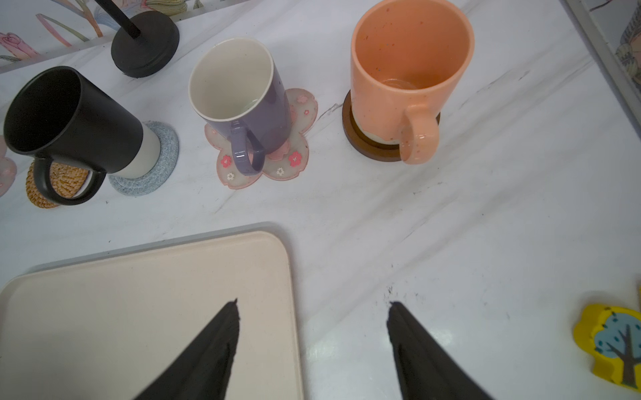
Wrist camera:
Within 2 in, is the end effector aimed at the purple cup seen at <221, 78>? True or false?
false

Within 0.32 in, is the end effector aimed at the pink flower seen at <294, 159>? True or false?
false

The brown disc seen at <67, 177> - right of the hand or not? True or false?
false

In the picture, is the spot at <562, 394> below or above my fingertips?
In the picture, the spot at <562, 394> is below the fingertips.

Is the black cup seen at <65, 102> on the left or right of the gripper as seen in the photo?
Looks like left.

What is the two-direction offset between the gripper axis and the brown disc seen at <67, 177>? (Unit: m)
It's 0.348 m to the left and 0.044 m down.

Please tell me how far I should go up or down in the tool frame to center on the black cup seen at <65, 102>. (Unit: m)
For the arm to point straight at the black cup seen at <65, 102>, its up/down shift in the tool frame is 0.057 m up.

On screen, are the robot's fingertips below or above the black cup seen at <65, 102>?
In the picture, the robot's fingertips are below the black cup seen at <65, 102>.

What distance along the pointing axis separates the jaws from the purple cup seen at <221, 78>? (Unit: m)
Estimated 0.205 m.

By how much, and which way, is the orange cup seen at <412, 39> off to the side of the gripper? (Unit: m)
Roughly 0.098 m to the right.

